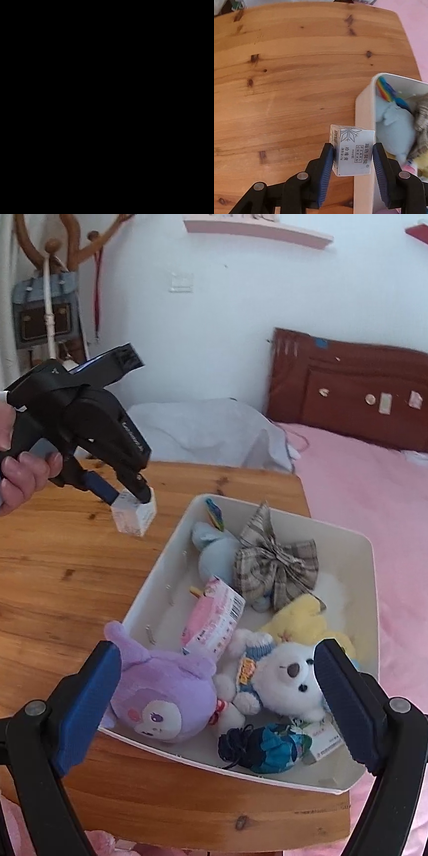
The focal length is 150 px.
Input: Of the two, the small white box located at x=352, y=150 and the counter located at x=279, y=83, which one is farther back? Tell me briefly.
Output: Probably the counter.
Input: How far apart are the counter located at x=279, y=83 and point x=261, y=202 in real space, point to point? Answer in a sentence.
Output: I get 0.221 metres.
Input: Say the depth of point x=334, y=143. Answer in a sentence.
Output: Its depth is about 0.119 metres.
